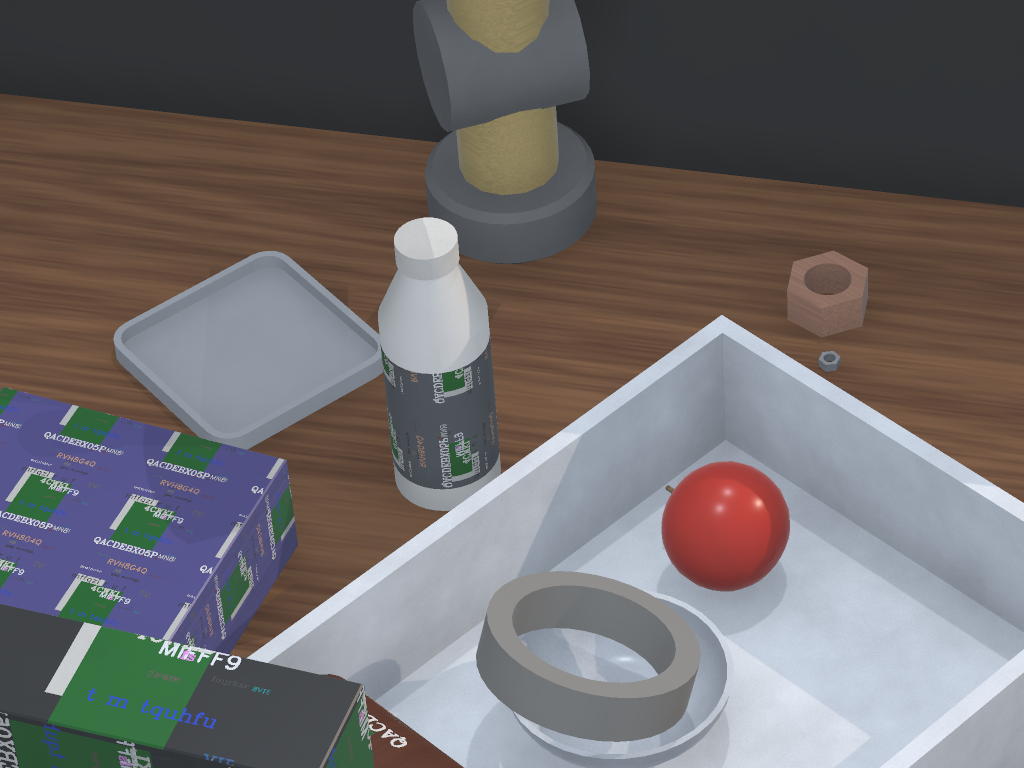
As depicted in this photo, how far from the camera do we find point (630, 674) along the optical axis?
6.156 ft

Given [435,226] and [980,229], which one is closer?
[435,226]

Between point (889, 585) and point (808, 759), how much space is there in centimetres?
11.7

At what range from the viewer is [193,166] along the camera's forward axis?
217.6 cm

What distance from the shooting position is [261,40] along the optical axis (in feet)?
7.08

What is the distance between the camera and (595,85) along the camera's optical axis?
212.4cm

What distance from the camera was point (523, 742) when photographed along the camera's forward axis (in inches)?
73.02

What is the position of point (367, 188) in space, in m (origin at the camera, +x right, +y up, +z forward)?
(-0.077, 0.105, 2.154)

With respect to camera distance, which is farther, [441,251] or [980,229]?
[980,229]

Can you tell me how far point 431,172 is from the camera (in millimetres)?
2107

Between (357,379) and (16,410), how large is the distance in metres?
0.18

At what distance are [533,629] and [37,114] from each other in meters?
0.52

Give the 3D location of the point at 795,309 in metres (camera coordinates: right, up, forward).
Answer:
(0.144, 0.038, 2.049)

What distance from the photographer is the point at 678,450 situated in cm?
196.6

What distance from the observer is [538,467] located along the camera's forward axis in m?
1.88

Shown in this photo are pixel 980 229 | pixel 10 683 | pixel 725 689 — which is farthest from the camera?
pixel 980 229

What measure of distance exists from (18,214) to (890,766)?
651 mm
